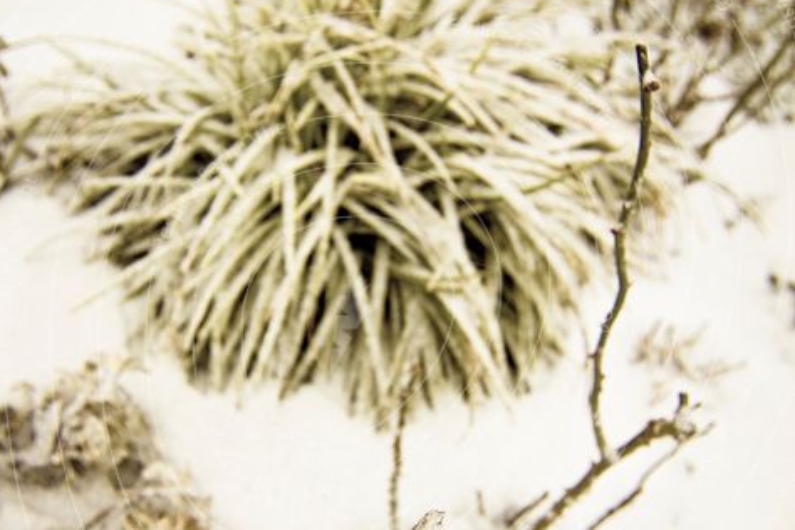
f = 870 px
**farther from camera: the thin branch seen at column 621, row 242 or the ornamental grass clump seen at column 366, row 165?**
the ornamental grass clump

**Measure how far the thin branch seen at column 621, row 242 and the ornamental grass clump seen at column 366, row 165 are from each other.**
24.6 cm

